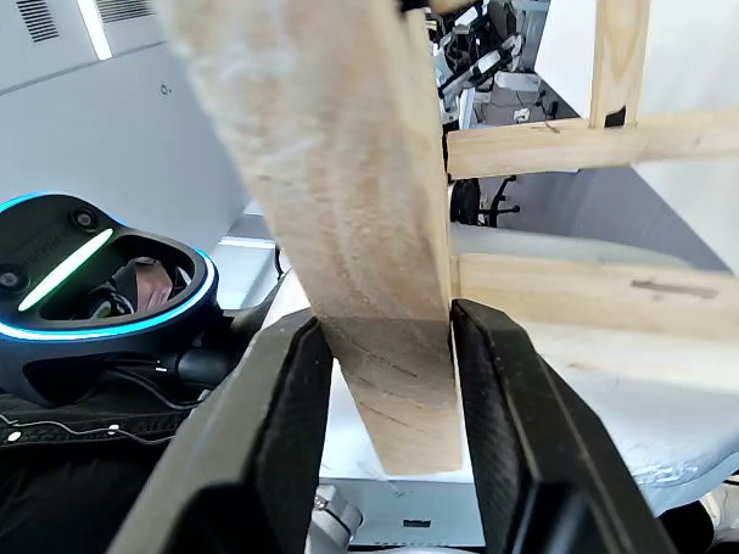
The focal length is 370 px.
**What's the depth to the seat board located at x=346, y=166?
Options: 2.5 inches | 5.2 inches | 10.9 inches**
2.5 inches

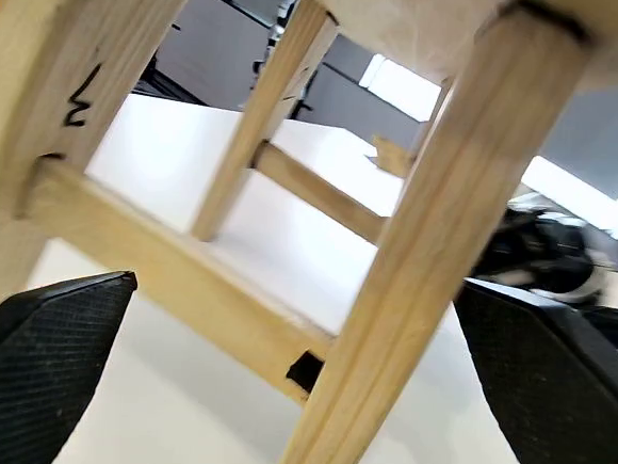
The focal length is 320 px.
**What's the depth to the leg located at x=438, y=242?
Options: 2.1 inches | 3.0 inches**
3.0 inches

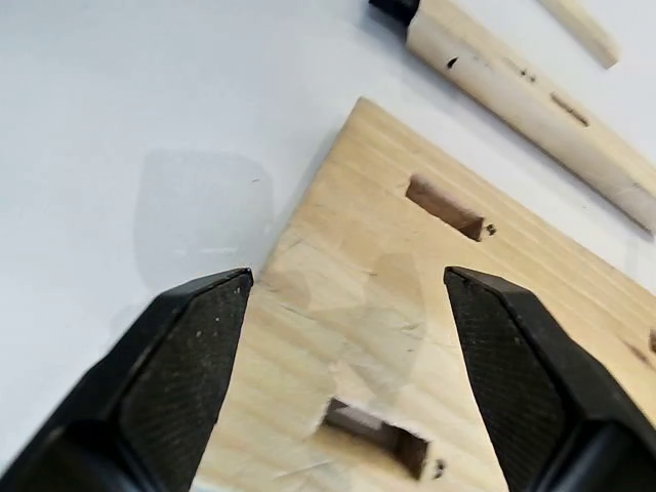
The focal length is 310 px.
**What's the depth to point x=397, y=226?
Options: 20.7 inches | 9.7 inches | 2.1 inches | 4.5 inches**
4.5 inches

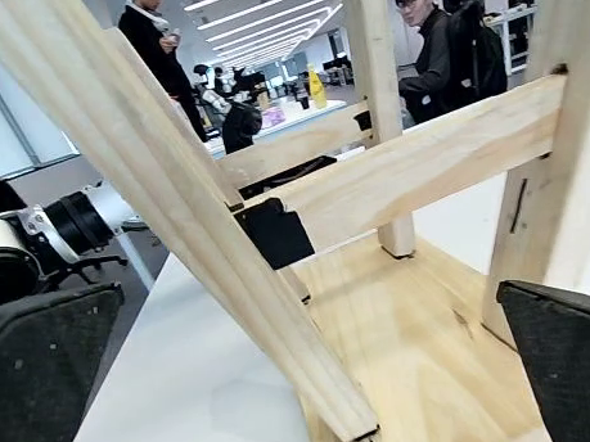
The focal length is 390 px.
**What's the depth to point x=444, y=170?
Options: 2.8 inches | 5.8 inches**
5.8 inches

